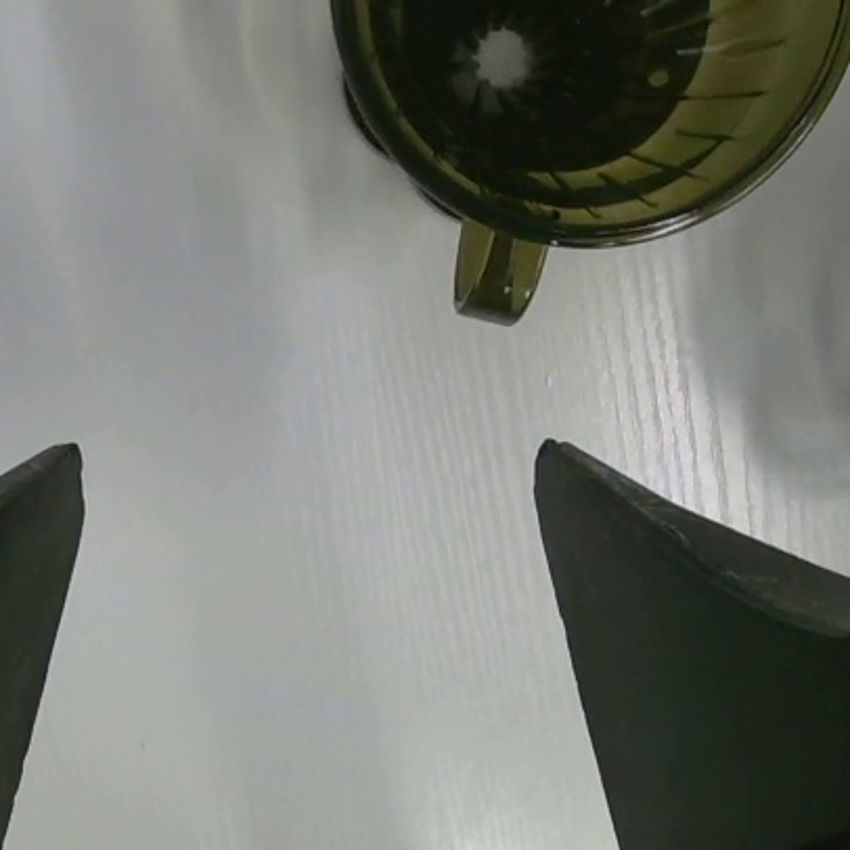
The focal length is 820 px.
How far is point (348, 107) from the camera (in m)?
0.240
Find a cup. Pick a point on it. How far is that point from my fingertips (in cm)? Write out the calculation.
Where the fingertips would meet: at (308, 464), depth: about 14.9 cm
Cup: at (593, 47), depth: about 22.6 cm
Forward = object depth - fingertip depth = 22.6 - 14.9 = 7.7 cm
Right of the fingertips: about 7.8 cm
Down from the fingertips: about -10.7 cm
Distance = sqrt(forward^2 + right^2 + down^2) = sqrt(7.7^2 + 7.8^2 + (-10.7)^2) = 15.3 cm
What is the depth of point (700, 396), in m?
0.254
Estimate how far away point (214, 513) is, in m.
0.260
